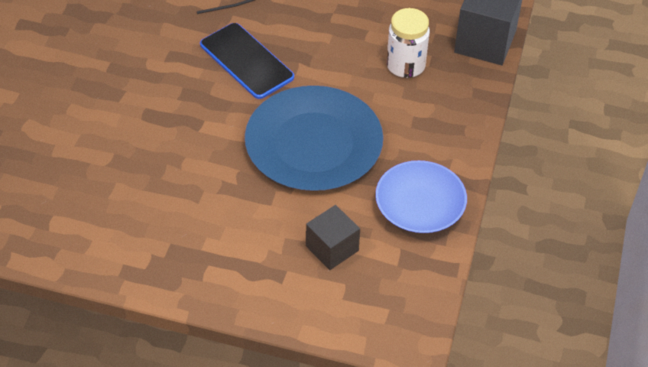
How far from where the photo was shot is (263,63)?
1.820 metres

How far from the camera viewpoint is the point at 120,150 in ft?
5.634

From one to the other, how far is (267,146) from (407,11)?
295 millimetres

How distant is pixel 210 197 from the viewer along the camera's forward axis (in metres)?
1.666

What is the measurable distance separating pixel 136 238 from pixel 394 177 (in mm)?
369

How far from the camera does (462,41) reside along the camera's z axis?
1826 mm

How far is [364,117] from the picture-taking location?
1747 millimetres

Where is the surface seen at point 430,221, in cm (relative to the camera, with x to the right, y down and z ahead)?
(14.7, 5.2, 164.0)

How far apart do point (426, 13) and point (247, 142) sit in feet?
1.311

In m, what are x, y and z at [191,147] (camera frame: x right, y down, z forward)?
(-0.193, -0.053, 1.723)

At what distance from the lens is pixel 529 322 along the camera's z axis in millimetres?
2497

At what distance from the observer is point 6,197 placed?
5.446ft

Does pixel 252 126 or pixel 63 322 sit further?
pixel 63 322

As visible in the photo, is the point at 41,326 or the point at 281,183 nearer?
the point at 281,183

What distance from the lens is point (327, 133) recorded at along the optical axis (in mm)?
1738

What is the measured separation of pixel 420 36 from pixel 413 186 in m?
0.233

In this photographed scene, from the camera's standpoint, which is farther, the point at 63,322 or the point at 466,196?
the point at 63,322

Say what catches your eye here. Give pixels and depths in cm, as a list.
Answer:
- block [332,237]: 156.2 cm
- jar [408,43]: 175.3 cm
